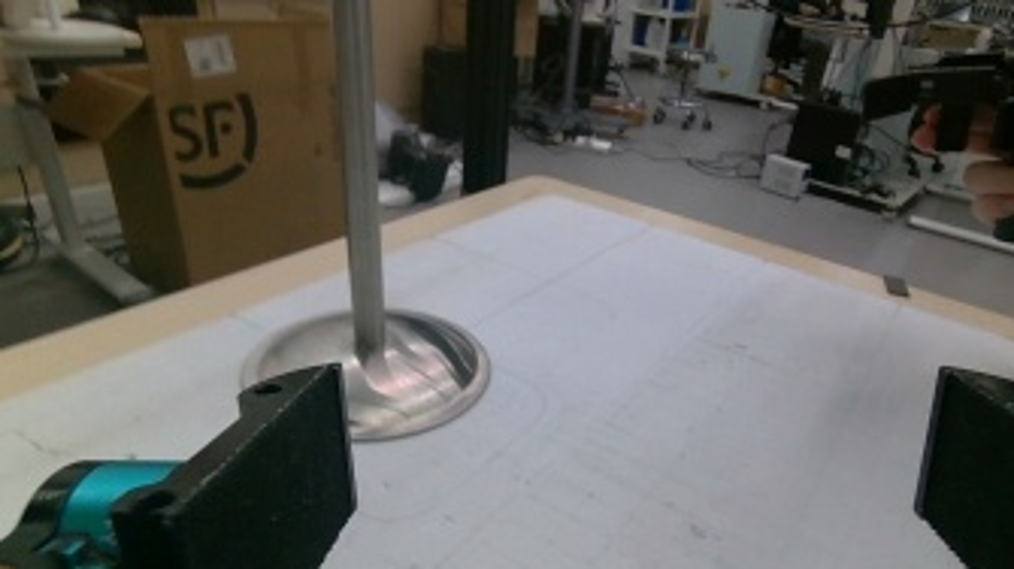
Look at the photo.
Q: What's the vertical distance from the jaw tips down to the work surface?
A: About 16.9 centimetres
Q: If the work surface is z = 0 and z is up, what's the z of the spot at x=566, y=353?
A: About 0.0 centimetres
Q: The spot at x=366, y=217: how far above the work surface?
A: About 10.2 centimetres
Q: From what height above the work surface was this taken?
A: About 23.3 centimetres
